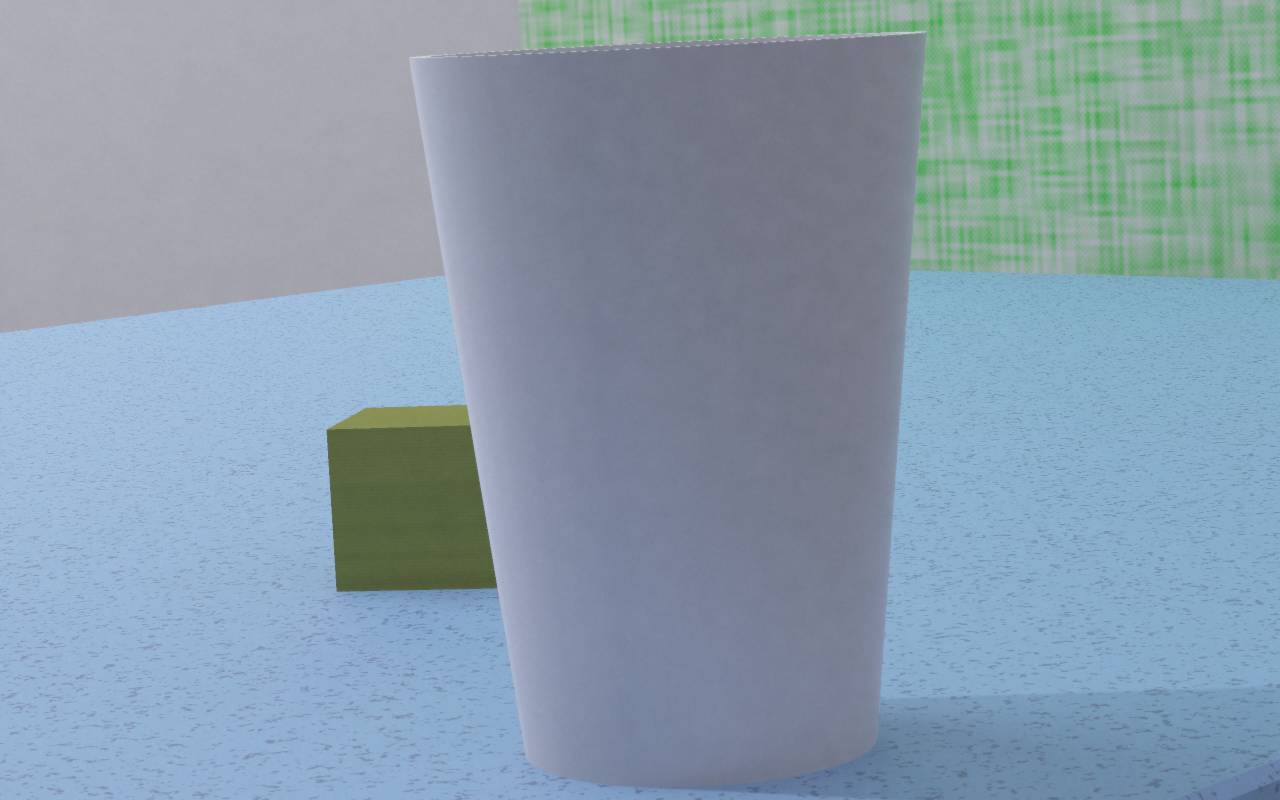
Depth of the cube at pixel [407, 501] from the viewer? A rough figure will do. 0.59 metres.
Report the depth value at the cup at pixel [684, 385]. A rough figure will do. 0.42 metres.
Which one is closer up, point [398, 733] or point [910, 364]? Point [398, 733].
